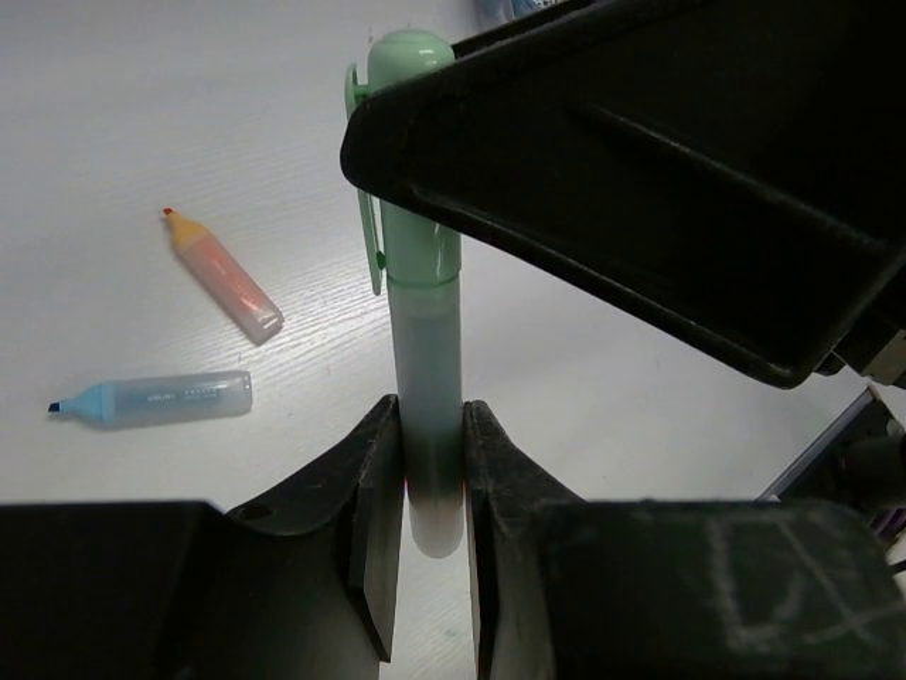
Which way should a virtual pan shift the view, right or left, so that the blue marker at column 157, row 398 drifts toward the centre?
left
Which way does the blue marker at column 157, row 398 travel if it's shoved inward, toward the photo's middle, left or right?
right
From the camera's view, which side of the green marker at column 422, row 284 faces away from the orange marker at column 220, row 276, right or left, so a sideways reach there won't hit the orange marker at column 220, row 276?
right
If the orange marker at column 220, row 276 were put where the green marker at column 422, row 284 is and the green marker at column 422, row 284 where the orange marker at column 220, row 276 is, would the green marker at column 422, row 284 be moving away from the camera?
yes
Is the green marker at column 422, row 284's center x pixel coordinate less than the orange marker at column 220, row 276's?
no
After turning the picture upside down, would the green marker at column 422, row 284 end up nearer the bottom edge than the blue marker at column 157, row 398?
yes
